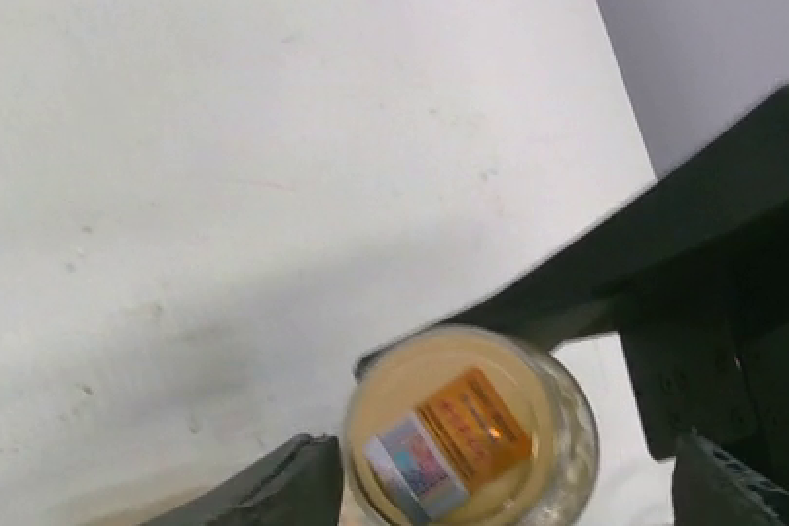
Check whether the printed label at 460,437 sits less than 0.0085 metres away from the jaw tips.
no
